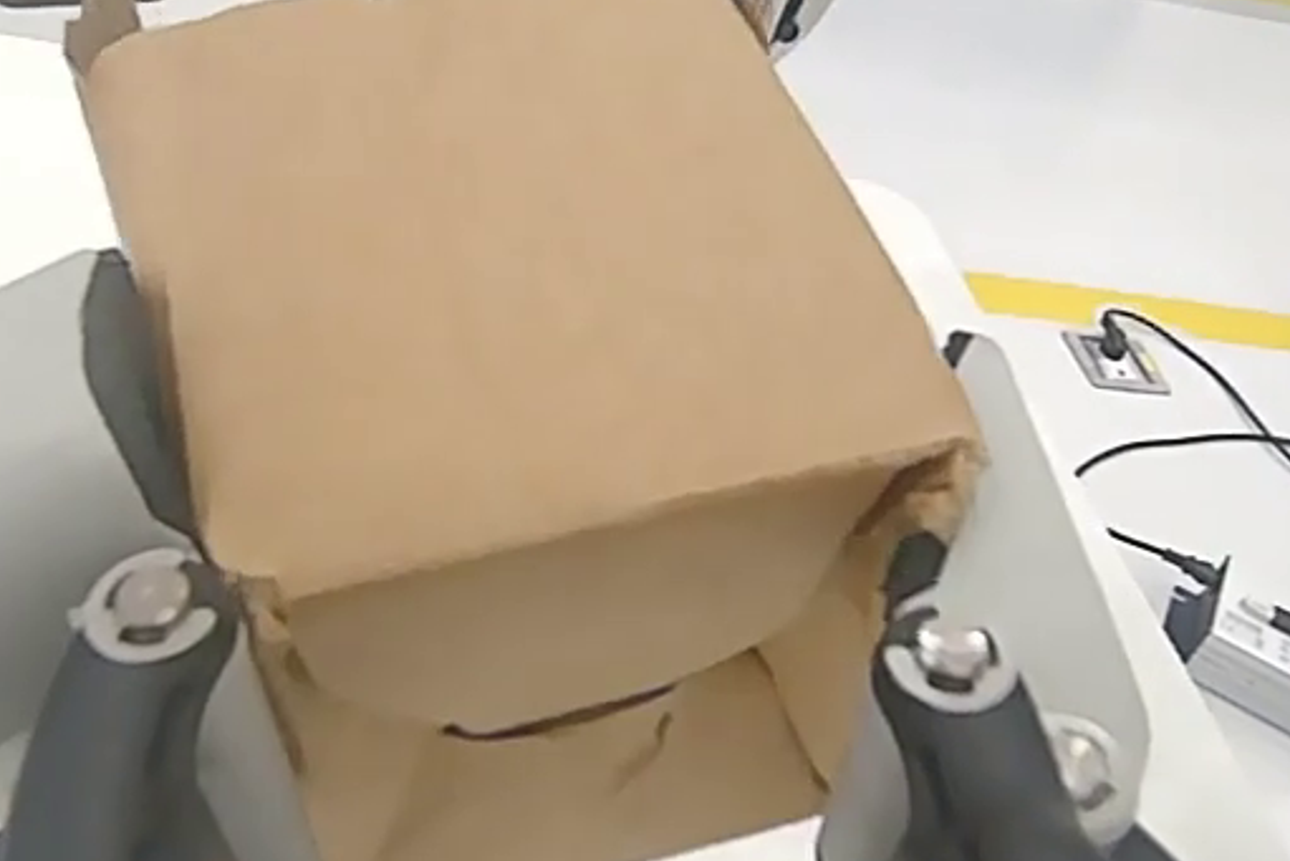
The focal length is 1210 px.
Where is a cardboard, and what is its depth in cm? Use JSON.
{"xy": [574, 417], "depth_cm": 9.9}
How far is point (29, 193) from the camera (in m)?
0.46
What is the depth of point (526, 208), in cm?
11.2
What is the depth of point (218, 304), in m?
0.11
